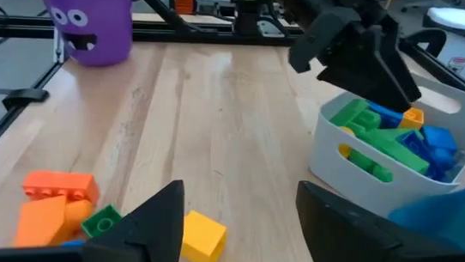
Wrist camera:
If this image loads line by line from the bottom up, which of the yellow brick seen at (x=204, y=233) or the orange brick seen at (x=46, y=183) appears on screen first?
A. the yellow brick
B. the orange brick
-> A
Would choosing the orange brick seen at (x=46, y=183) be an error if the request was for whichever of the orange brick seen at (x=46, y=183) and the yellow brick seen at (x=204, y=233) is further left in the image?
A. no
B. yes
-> A
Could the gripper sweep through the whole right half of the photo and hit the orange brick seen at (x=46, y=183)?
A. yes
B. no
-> B
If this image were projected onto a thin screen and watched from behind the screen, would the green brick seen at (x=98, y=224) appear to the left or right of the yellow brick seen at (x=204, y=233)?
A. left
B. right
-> B
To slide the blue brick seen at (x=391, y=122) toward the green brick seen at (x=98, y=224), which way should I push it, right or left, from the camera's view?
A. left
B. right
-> A
